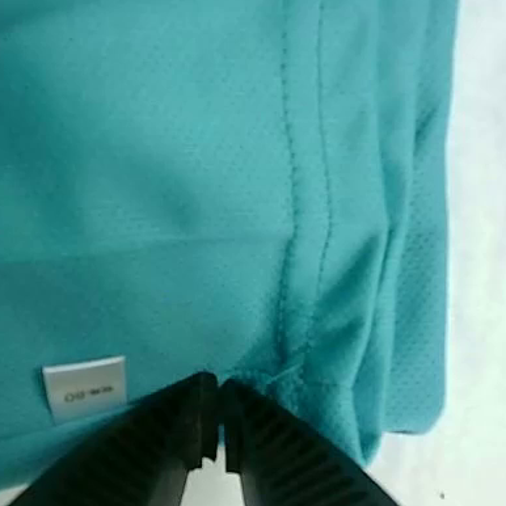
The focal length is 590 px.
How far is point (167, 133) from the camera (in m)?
0.108
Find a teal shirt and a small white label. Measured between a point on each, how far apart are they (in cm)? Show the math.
Teal shirt: pixel (105, 193), depth ~ 11.1 cm
Small white label: pixel (87, 387), depth ~ 12.3 cm
Difference in the image plane ~ 3.9 cm
Depth difference = 12.3 - 11.1 = 1.2 cm
Total distance = sqrt(difference in the image plane**2 + depth difference**2) = sqrt(3.9**2 + 1.2**2) = 4.1 cm
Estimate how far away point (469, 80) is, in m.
0.113
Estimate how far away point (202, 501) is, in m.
0.134
